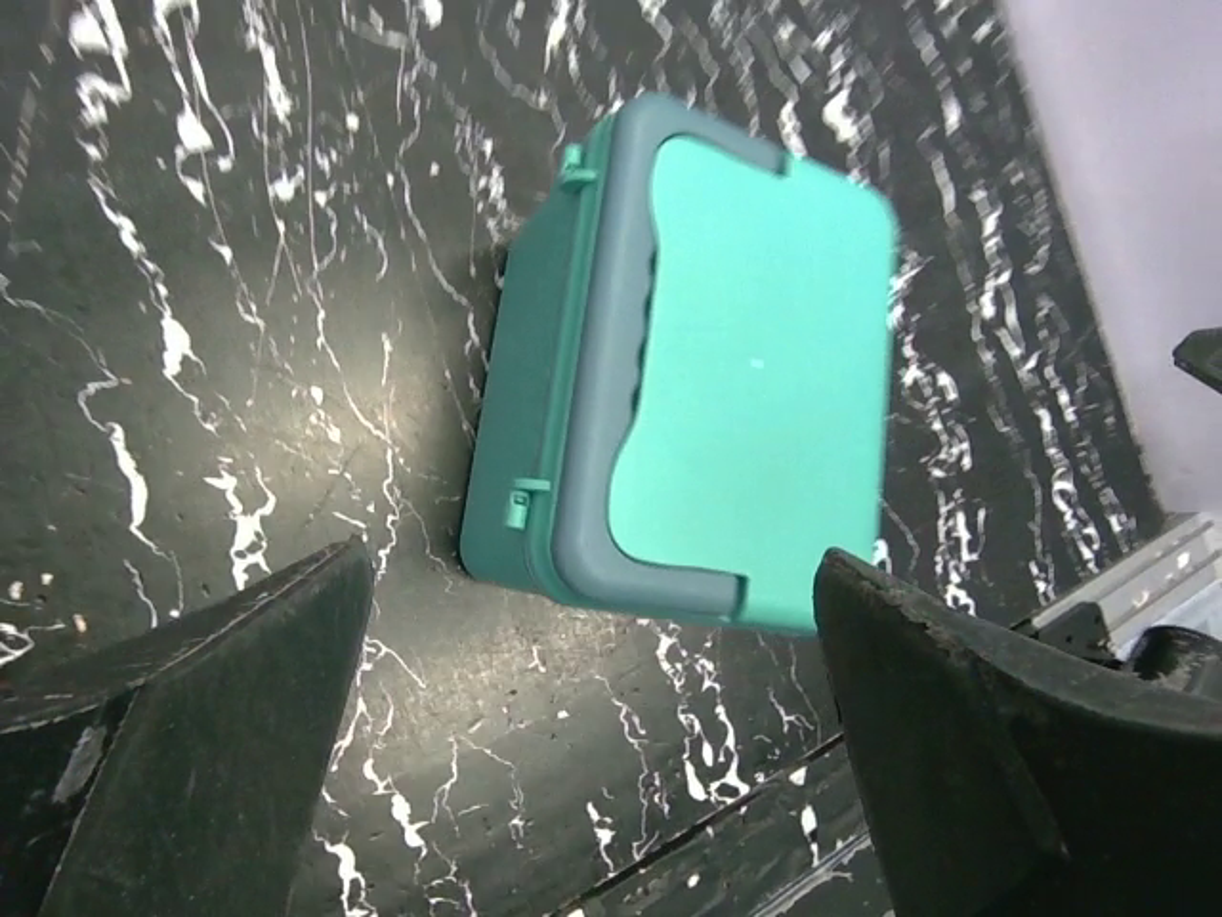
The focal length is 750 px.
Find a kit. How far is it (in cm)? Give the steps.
Pixel: (745, 363)
Edges: (654, 616), (737, 131)
Size in pixels = √((737 − 654)² + (616 − 131)²) = 492 px
True size ≈ 20.6 cm
Distance from the camera = focal length × true size / size in pixels = 750 × 20.6 / 492 = 31.4 cm
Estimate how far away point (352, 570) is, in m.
0.138
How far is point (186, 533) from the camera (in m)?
0.350
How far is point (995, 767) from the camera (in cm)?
8.0
